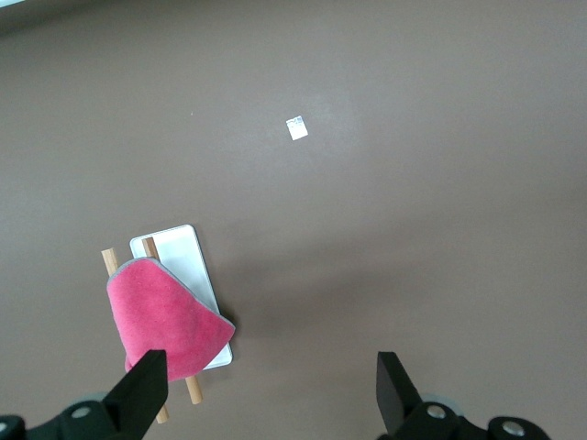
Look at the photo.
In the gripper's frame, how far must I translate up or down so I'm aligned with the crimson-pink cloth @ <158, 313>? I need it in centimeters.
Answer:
Down by 8.1 centimeters.
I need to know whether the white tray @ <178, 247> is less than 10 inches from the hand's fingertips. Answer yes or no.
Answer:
no
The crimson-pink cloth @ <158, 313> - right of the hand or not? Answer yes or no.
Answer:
no
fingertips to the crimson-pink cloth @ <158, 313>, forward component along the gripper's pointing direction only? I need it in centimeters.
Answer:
29.1 centimeters.
